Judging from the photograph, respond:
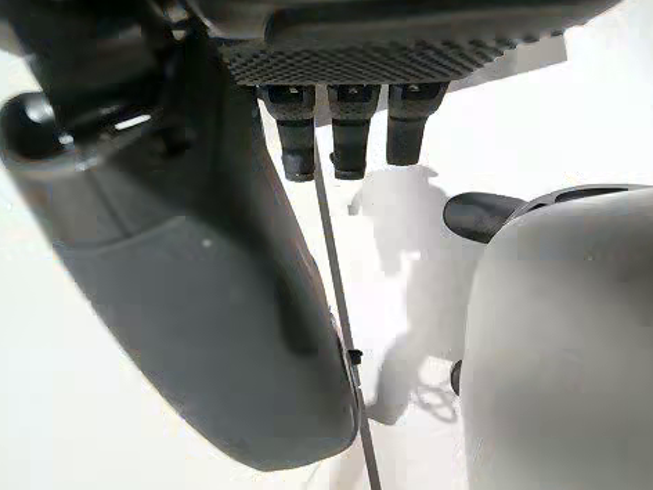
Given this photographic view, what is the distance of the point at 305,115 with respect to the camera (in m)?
0.152

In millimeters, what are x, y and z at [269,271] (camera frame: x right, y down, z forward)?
(-9, 4, 65)

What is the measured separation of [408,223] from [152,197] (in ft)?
1.856

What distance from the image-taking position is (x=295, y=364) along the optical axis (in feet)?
0.253

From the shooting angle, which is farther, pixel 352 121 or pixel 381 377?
pixel 381 377

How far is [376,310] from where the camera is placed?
61.1cm

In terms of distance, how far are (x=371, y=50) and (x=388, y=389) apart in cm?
60.5

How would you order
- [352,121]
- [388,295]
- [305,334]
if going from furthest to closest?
[388,295]
[352,121]
[305,334]

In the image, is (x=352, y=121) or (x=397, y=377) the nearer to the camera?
(x=352, y=121)

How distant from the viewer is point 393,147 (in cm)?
18.6

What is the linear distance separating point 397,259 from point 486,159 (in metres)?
0.182

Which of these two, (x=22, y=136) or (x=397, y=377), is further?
(x=397, y=377)

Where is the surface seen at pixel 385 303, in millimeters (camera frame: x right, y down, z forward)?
(84, 86, 611)

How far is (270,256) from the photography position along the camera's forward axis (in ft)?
0.212

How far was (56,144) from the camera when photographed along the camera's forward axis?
51mm

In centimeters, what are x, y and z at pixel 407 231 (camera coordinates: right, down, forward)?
(11.4, -1.8, 60.2)

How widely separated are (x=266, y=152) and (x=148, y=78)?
2.2 cm

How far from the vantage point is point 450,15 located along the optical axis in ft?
0.174

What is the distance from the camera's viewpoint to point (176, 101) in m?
0.050

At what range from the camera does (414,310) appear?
612mm

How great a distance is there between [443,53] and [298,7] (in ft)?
0.094

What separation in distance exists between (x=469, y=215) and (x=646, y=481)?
1.571ft

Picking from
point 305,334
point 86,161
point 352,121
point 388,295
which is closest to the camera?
point 86,161
